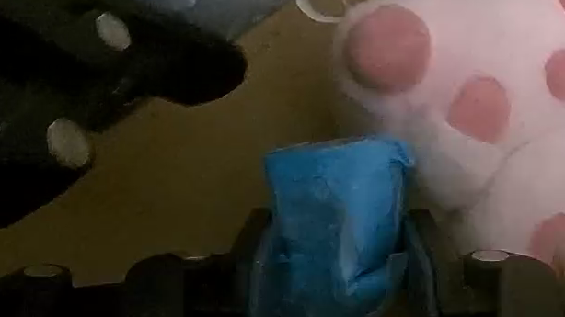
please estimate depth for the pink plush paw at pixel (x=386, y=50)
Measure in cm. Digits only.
15.8

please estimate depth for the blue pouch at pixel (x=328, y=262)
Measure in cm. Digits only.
12.6

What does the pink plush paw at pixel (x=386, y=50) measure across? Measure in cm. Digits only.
2.1

